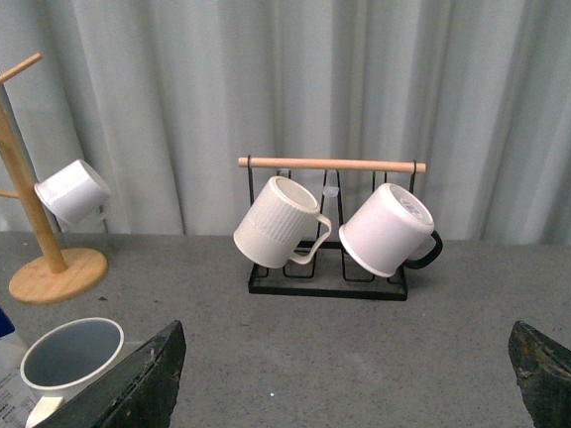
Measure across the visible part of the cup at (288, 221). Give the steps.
Real size ~ 11.4 cm
Edge pixels: (260, 265), (309, 192)
Size in pixels = sqrt((309 - 260)**2 + (265 - 192)**2) = 88 px
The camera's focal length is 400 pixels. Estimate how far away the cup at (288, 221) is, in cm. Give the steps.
Distance from the camera = focal length * real size / size in pixels = 400 * 11.4 / 88 = 51.8 cm
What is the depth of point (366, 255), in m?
0.488
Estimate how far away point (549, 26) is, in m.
0.549
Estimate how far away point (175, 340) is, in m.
0.093
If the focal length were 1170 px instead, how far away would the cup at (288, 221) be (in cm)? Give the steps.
Distance from the camera = focal length * real size / size in pixels = 1170 * 11.4 / 88 = 151.6 cm
